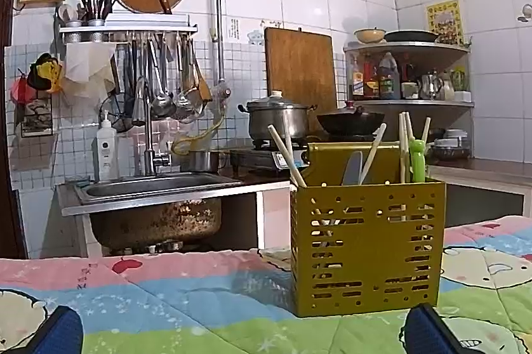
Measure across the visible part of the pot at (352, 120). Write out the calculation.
Actual size ~ 29.7 cm
Edges: (319, 123), (383, 120)
Size in pixels = sqrt((383 - 319)**2 + (123 - 120)**2) = 64 px
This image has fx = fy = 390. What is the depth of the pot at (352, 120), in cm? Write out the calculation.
Depth = focal length * actual size / size in pixels = 390 * 29.7 / 64 = 181.0 cm
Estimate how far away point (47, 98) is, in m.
1.354
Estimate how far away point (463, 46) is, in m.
1.869
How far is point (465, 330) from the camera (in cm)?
30.1
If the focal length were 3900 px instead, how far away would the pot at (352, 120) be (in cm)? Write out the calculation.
Depth = focal length * actual size / size in pixels = 3900 * 29.7 / 64 = 1809.8 cm
